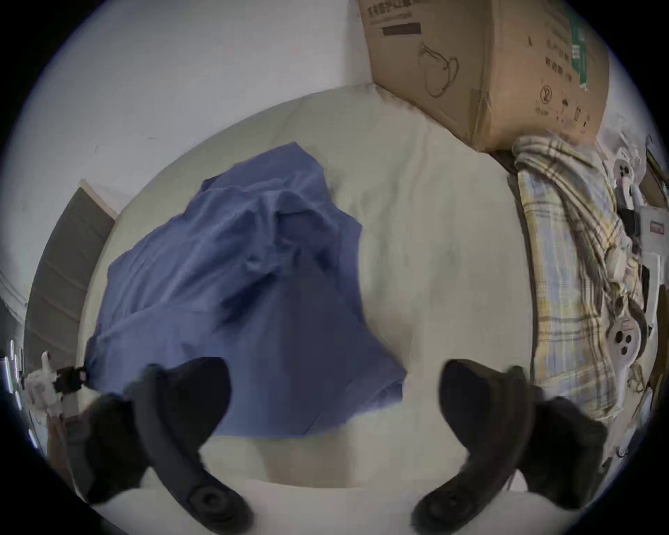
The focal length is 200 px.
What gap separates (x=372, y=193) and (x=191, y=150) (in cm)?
80.8

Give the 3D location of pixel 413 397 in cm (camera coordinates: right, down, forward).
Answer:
(5.7, 9.4, 11.6)

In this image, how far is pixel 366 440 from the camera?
107mm

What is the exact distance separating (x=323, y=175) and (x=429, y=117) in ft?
0.918

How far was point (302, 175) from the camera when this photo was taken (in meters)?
0.240

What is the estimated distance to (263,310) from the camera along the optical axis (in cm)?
19.8

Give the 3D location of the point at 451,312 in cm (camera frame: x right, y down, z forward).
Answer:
(9.3, 3.6, 13.8)

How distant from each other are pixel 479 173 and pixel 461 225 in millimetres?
114

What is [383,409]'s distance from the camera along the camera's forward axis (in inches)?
4.63

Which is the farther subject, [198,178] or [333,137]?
[198,178]

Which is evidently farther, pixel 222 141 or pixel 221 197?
pixel 222 141

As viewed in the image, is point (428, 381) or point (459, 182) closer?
point (428, 381)

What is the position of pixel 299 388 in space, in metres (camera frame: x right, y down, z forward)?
(-0.032, 0.108, 0.155)

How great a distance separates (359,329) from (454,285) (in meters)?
0.090

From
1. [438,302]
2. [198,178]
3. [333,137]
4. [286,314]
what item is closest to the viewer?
[438,302]

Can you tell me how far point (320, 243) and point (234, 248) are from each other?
107 millimetres

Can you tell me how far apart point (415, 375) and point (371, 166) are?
24.3 centimetres

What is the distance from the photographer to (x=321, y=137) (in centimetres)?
30.9

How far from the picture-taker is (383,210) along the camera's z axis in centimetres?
19.8

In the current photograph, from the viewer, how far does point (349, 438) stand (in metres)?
0.110

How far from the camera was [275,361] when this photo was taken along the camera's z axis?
0.565 ft

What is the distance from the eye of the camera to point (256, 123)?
0.460 meters

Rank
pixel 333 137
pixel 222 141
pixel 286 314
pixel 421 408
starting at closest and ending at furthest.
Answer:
pixel 421 408
pixel 286 314
pixel 333 137
pixel 222 141
